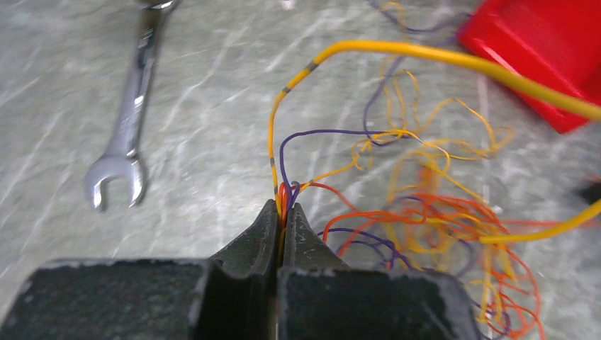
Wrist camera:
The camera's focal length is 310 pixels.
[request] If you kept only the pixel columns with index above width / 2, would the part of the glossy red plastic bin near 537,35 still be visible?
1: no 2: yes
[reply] 2
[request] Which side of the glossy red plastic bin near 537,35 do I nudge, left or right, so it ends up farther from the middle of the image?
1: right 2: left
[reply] 2
